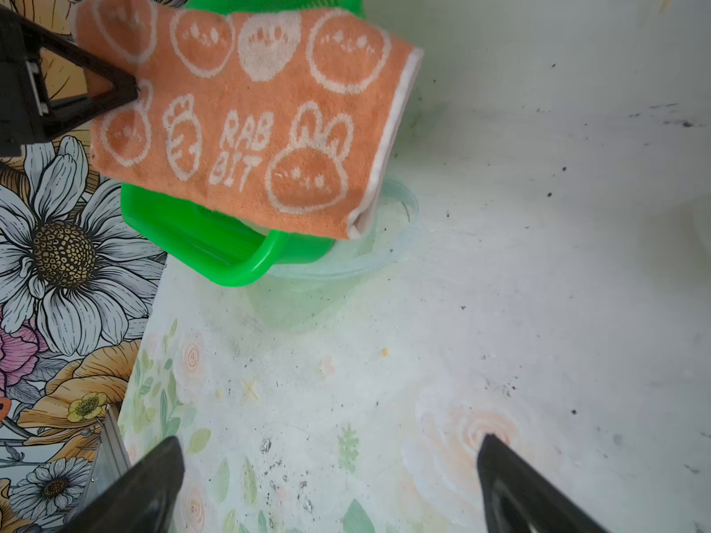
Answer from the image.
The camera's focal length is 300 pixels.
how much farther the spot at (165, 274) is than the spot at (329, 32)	12 inches
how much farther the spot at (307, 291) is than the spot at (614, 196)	5 inches
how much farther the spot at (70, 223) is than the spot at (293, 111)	10 inches
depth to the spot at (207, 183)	9 inches
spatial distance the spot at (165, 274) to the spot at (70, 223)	6 inches
